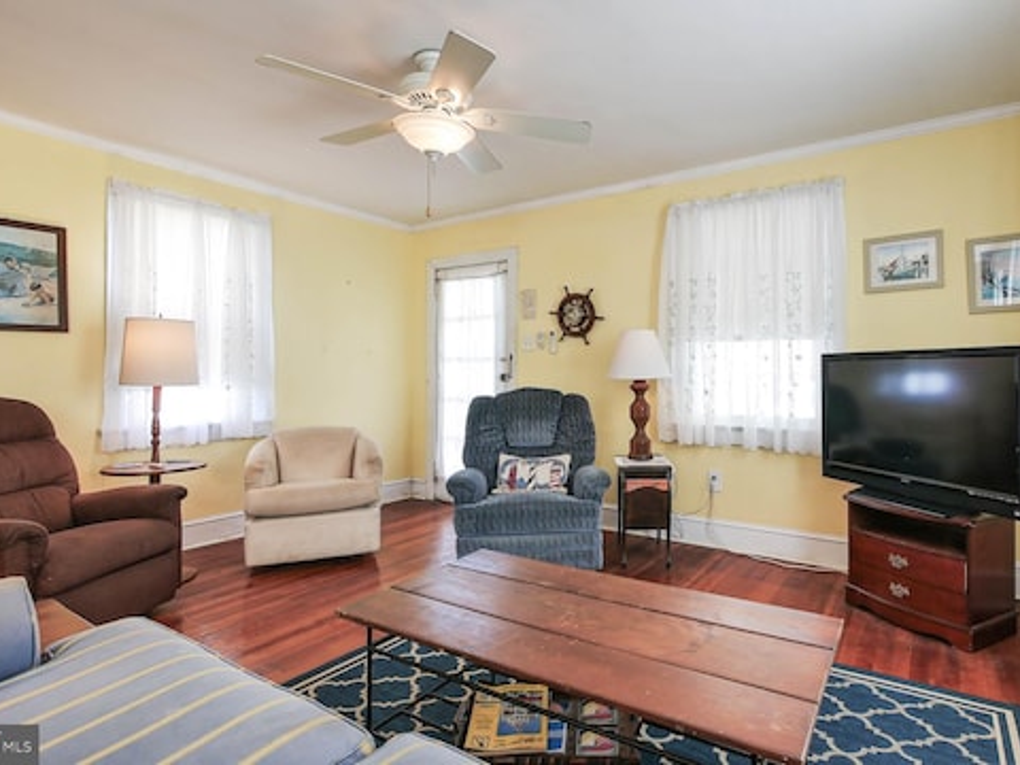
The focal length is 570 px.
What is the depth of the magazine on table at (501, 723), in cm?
158.6
